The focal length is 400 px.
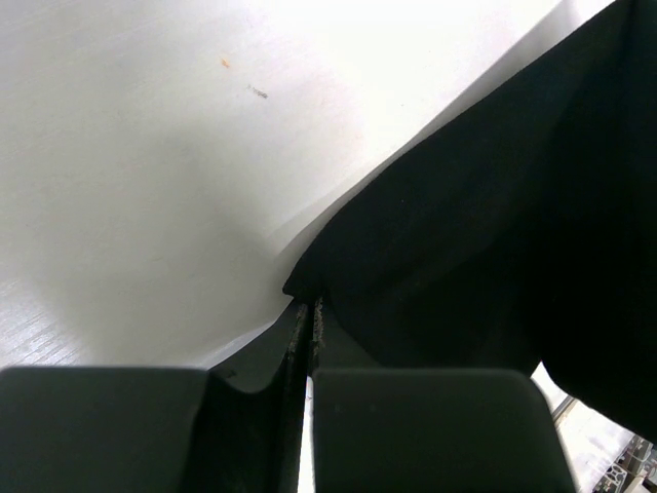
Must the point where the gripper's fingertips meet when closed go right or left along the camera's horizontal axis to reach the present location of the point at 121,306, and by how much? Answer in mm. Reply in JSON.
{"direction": "left", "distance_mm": 52}

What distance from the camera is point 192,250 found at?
0.385ft

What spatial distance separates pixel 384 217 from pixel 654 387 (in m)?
0.131

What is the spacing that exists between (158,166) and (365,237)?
7.9 centimetres

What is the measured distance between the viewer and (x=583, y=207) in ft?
0.660

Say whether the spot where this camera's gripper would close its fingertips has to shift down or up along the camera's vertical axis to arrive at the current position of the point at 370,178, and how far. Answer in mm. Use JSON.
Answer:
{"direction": "up", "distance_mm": 43}

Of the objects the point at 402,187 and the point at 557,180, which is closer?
the point at 402,187

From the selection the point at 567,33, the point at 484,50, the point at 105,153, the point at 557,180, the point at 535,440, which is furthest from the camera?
the point at 557,180

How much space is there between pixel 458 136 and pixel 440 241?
45 mm

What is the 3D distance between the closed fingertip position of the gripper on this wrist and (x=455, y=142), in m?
0.085

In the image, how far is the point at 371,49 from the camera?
12.5cm

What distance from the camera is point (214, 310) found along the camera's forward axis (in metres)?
0.130

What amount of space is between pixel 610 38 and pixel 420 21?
0.384ft

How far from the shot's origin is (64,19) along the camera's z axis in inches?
3.21

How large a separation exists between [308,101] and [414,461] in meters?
0.109

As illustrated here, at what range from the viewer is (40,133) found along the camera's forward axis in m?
0.087

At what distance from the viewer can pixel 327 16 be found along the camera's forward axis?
0.371 feet

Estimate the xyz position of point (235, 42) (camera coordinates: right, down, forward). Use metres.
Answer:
(-0.024, -0.053, 0.102)

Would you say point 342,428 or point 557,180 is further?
point 557,180

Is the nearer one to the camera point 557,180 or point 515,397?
point 515,397

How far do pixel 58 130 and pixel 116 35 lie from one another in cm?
2.5

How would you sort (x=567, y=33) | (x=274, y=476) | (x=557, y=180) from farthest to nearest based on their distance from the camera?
1. (x=557, y=180)
2. (x=567, y=33)
3. (x=274, y=476)

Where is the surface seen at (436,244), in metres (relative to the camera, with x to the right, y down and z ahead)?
(0.048, -0.002, 0.178)

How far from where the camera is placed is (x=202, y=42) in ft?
0.320

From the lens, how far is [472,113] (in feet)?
0.533

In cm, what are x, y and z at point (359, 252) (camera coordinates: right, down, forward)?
(1.2, 0.1, 15.5)

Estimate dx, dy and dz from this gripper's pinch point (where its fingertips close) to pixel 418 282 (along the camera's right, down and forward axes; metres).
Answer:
(0.046, -0.002, 0.030)
